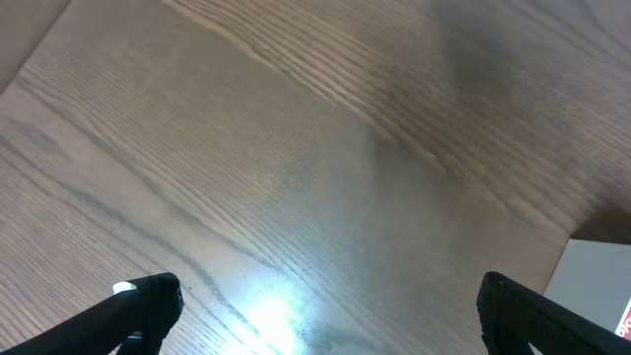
Operator: If I'm looking through this camera, how far away is the spot at pixel (311, 188) in millimetres?
Robot: 353
Operator: depth from camera for the spot at pixel (381, 16)
Answer in millimetres.
Robot: 368
Operator: what is distance between the spot at pixel (581, 127) and the spot at pixel (311, 188)
Answer in millimetres.
Robot: 290
